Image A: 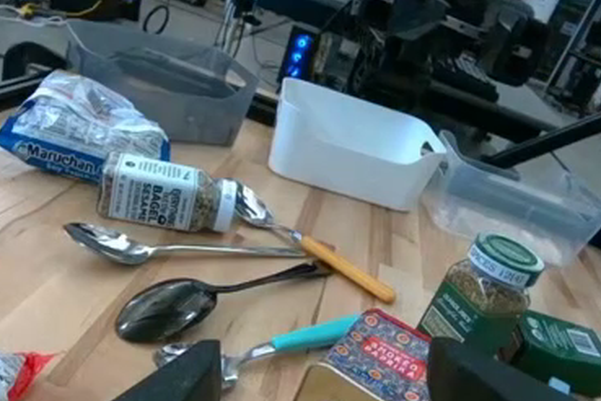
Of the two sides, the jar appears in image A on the left.
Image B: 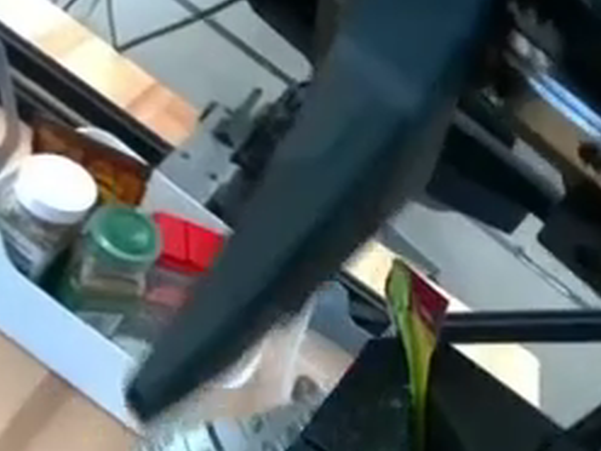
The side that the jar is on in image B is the left.
